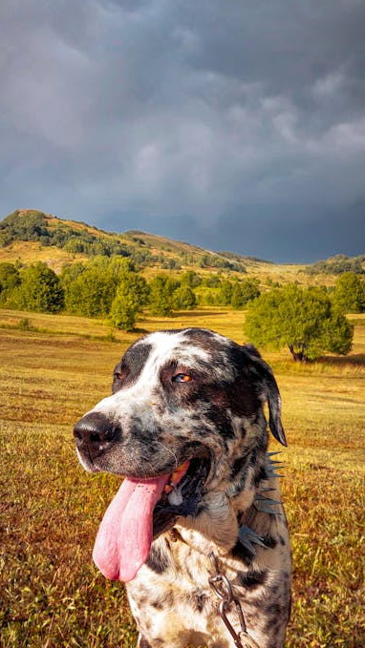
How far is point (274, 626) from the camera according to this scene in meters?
2.71

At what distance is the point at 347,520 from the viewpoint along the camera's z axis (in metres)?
6.33

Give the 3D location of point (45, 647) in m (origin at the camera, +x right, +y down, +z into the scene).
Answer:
(-0.93, 2.20, 3.19)

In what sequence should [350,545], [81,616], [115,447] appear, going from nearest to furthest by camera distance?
[115,447]
[81,616]
[350,545]

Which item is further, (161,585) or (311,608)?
(311,608)

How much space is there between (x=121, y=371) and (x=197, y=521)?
115cm

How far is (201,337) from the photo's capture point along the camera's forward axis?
3.21 metres

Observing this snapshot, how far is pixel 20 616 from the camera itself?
3596 millimetres

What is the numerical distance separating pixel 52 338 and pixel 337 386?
28441 millimetres

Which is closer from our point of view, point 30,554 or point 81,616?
point 81,616

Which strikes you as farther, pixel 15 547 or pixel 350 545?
pixel 350 545

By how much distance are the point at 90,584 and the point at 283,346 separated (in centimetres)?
5821

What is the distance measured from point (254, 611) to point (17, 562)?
2.52 meters

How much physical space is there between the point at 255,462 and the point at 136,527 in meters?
0.88

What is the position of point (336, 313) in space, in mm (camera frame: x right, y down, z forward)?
(19869, -1291, 60435)

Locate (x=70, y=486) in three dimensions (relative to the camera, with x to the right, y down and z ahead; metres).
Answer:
(-1.63, 2.37, 6.83)

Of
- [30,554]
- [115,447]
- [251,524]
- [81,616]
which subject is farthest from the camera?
[30,554]

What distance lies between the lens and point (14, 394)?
18659 mm

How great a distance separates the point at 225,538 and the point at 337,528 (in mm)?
3960

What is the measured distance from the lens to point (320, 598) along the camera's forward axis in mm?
4335

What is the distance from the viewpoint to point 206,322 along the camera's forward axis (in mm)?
74625

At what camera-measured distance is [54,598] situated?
3.84 metres

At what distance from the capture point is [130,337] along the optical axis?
2414 inches
